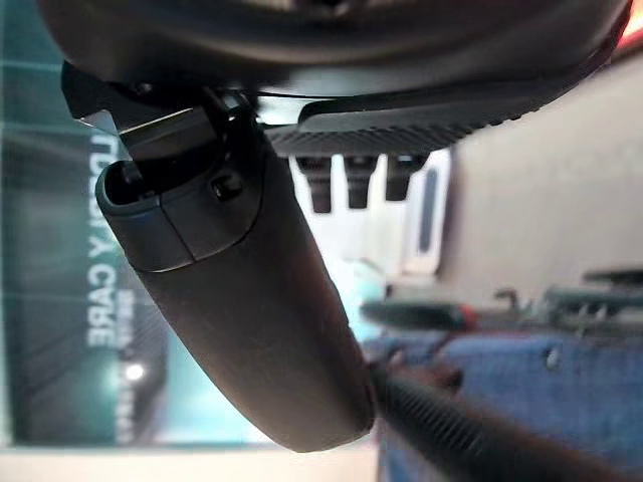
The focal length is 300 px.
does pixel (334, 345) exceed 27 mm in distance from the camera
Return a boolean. true
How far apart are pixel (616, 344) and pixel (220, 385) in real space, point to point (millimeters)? approx. 301 mm
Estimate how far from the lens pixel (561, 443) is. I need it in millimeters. approx. 68 mm
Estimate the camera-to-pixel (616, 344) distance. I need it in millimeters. approx. 228 mm
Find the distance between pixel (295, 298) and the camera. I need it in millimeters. approx. 58 mm
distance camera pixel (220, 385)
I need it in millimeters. approx. 67 mm
